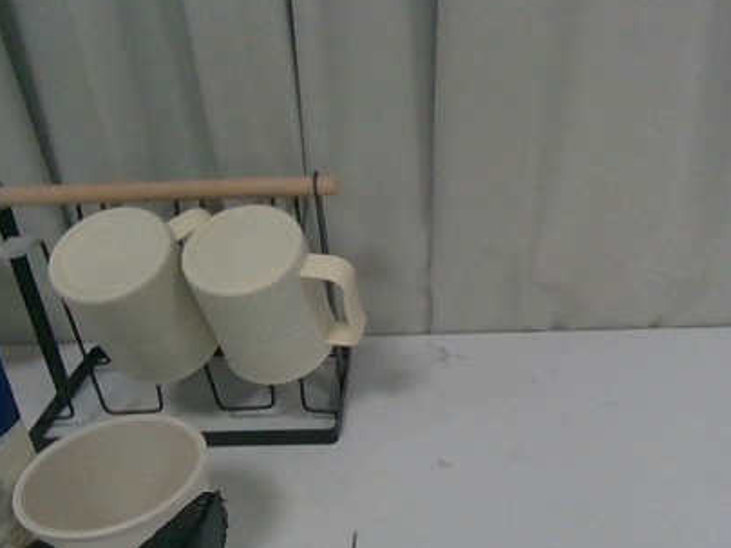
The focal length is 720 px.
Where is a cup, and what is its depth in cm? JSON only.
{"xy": [252, 270], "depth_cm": 42.2}
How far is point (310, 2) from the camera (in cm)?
46.5
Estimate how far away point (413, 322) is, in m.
0.640
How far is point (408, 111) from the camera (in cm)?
51.6
